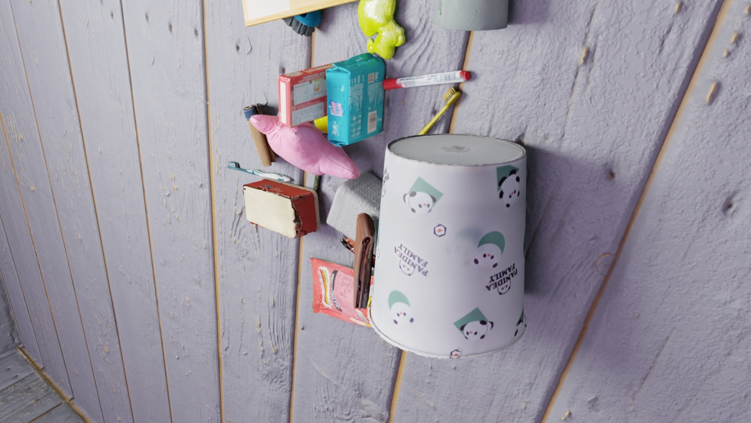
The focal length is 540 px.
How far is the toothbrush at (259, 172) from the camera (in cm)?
110.9
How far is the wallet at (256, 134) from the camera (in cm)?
102.2
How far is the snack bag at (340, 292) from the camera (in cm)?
104.8
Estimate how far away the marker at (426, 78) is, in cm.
79.2
